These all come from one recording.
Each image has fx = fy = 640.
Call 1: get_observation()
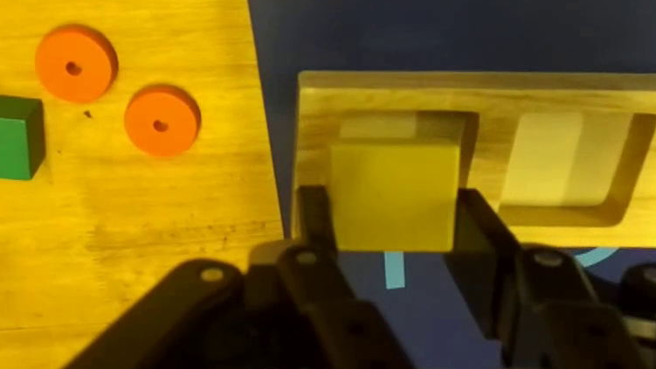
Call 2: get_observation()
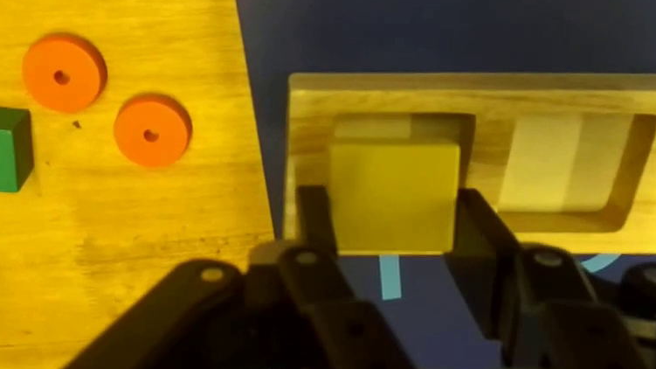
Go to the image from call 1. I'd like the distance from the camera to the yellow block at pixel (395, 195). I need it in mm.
156 millimetres

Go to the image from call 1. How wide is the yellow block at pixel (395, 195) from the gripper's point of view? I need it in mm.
31 millimetres

